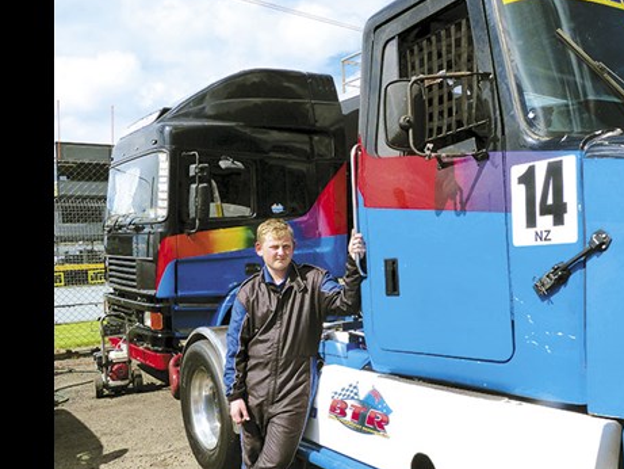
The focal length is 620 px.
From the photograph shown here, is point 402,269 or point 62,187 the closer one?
point 402,269

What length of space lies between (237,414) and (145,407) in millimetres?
3738

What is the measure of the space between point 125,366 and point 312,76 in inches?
162

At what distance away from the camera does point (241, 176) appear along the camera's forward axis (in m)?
7.16

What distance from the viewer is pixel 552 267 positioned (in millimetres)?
2301

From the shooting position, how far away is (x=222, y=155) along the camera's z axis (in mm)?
7073

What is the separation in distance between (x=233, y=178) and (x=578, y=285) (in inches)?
209

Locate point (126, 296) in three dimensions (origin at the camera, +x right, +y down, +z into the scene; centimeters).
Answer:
(-226, 76, 780)

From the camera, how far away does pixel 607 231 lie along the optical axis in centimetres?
214

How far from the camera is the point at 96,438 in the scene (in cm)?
577

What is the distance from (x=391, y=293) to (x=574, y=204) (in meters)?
1.12

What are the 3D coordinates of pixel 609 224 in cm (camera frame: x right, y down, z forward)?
(105, -4, 213)

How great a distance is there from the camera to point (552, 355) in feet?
7.64

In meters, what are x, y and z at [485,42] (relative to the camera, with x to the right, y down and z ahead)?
(0.72, -0.80, 2.63)

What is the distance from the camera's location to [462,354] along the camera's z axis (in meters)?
2.73

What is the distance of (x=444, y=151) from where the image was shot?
2.78 m

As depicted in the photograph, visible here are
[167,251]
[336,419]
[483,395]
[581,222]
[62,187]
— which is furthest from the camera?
[62,187]

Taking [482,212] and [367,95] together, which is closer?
[482,212]

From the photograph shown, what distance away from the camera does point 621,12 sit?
2750mm

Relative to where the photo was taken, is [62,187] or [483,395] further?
[62,187]

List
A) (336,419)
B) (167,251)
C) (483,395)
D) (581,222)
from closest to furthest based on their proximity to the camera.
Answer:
(581,222) < (483,395) < (336,419) < (167,251)

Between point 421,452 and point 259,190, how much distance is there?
192 inches

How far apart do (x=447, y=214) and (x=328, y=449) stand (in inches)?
59.7
